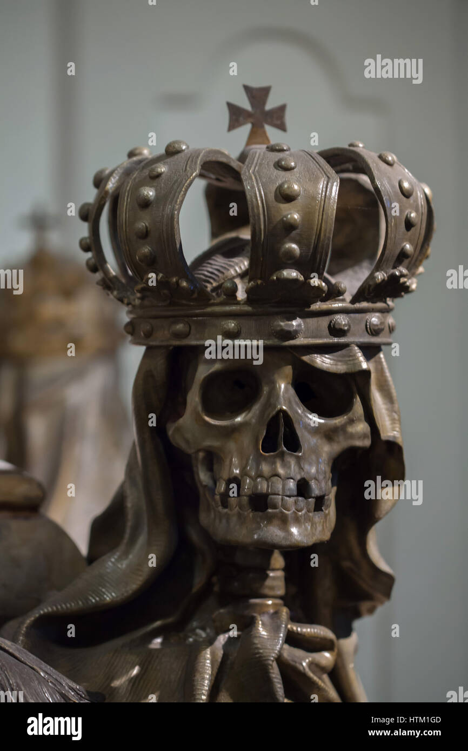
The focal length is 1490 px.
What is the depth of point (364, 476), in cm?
131.6
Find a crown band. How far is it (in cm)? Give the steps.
Location: (267, 326)
Edge pixels: (125, 328), (393, 323)
Span in the image = √((393 - 125)² + (328 - 323)²) = 268 px
Real span ≈ 22.3 cm
Depth = focal length × real span / span in the image = 1490 × 22.3 / 268 = 124.0 cm
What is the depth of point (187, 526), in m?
1.331
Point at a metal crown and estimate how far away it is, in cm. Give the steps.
Location: (284, 248)
Edge pixels: (80, 242), (428, 240)
Span in the image = √((428 - 80)² + (242 - 240)²) = 348 px
Real span ≈ 28.9 cm
Depth = focal length × real span / span in the image = 1490 × 28.9 / 348 = 123.7 cm
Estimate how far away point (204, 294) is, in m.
1.227
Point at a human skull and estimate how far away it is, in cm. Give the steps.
Location: (267, 448)
Edge pixels: (264, 547), (272, 348)
Span in the image = √((272 - 264)² + (547 - 348)²) = 199 px
Real span ≈ 16.4 cm
Depth = focal length × real span / span in the image = 1490 × 16.4 / 199 = 122.8 cm
